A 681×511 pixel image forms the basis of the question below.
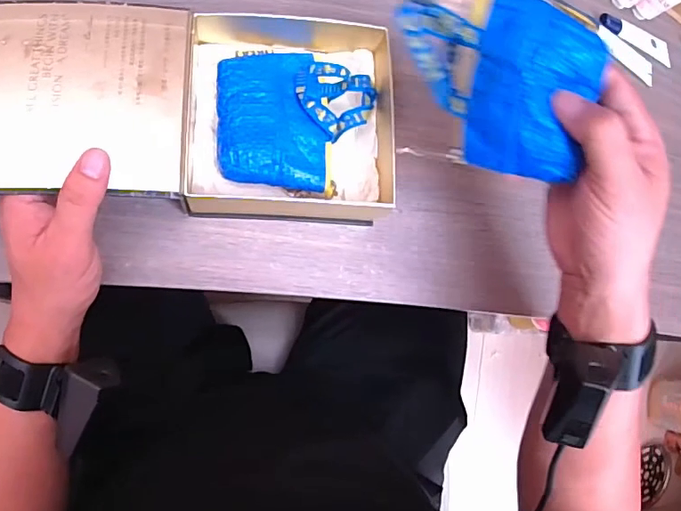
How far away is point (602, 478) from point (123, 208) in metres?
0.382

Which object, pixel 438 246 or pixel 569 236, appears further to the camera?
pixel 438 246

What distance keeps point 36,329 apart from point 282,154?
0.188m

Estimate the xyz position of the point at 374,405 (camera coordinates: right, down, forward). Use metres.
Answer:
(0.032, 0.129, 0.465)

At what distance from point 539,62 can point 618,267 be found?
0.110 meters

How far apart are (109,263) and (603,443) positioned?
357mm

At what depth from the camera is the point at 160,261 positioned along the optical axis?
0.360 m

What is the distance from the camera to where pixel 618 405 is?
0.322m

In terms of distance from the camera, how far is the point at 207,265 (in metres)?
0.366

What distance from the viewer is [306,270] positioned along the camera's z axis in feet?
1.256

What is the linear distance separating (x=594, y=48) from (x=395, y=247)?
20.6 centimetres

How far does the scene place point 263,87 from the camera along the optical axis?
1.158ft

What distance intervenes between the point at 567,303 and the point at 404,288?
124 millimetres

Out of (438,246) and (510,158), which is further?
(438,246)

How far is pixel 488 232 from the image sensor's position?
1.350 ft

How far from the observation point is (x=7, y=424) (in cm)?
29.2

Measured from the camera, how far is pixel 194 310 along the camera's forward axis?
579mm

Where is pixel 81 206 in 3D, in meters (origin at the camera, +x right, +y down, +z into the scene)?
(-0.134, -0.030, 0.266)

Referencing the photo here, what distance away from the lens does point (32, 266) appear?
0.271 m

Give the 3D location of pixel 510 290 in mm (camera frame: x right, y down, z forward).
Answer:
(130, 22, 406)
